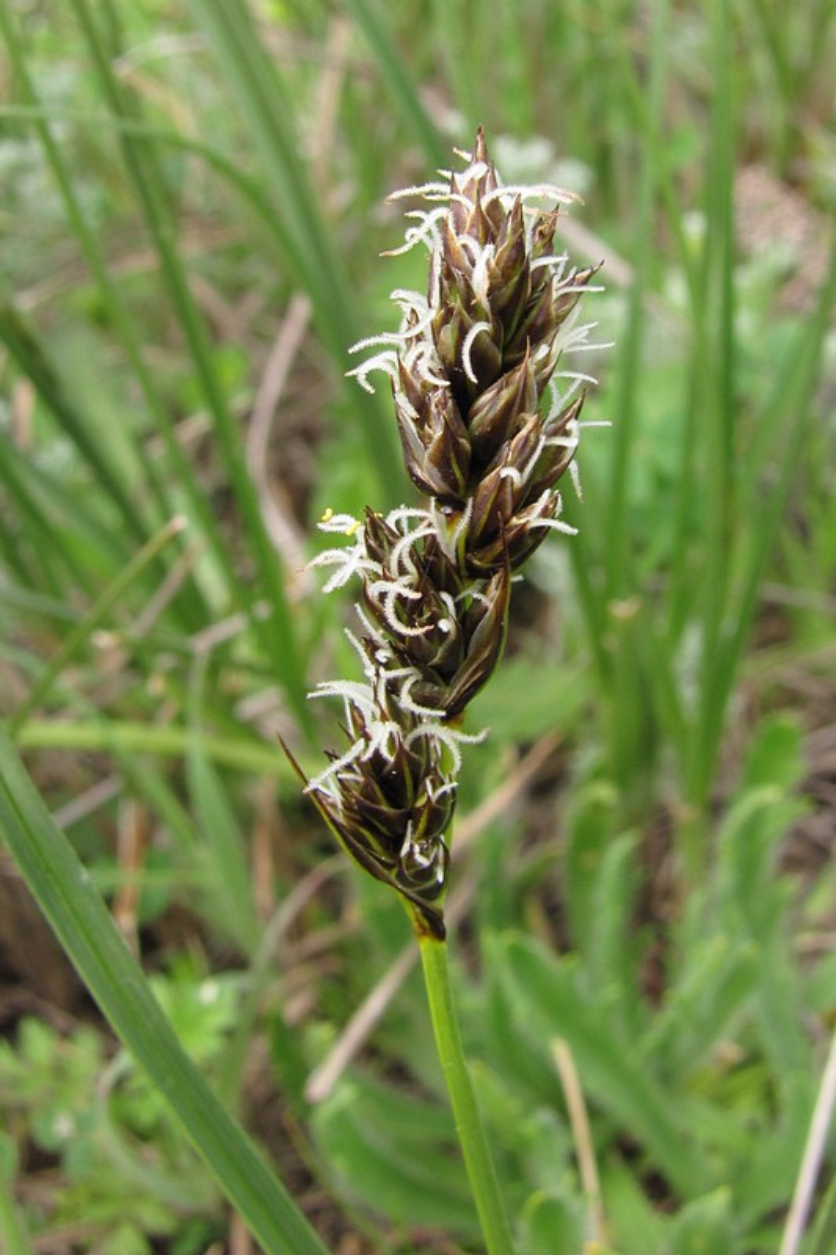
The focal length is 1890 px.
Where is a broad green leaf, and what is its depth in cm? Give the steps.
Location: (598, 1056)
Opposite edges: (504, 940), (698, 1188)
Apparent size = √((698 − 504)² + (1188 − 940)²) = 315 px
Actual size ≈ 2.0 cm
Distance from the camera = focal length × actual size / apparent size = 1890 × 2.0 / 315 = 12.0 cm
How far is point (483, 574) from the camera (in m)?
0.070
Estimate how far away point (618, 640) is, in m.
0.133
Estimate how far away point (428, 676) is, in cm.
7.1
